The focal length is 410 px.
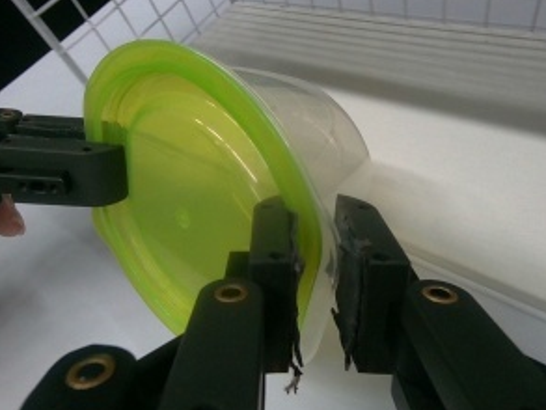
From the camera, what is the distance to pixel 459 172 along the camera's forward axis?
193mm

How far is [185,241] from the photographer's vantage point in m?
0.149

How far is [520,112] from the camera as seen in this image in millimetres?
201

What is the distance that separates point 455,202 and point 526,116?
6.1 centimetres

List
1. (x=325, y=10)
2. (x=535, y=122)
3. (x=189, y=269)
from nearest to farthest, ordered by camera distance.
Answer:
1. (x=189, y=269)
2. (x=535, y=122)
3. (x=325, y=10)

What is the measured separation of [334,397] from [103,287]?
0.145 metres

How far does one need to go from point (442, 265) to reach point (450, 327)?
0.402 ft

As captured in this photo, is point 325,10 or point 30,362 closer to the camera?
point 30,362

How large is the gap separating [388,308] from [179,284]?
0.340 ft

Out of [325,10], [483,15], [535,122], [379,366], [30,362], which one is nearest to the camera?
[379,366]

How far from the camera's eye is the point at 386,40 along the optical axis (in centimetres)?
26.5

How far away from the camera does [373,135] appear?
8.73 inches

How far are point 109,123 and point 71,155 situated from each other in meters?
0.020

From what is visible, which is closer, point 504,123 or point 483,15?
point 504,123

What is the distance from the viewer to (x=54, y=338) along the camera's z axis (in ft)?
0.730

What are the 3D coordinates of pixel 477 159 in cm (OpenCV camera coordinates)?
(9.8, -2.2, 19.3)

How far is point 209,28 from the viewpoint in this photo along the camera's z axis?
34.4 cm

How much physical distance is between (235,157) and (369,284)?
0.200 ft

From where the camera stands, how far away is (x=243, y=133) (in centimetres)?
11.4

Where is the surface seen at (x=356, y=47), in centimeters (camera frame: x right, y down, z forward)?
(5.6, -10.4, 27.0)

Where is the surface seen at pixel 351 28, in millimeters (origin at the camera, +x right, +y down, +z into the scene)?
(55, -123, 284)

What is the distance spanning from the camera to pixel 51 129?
0.163 metres
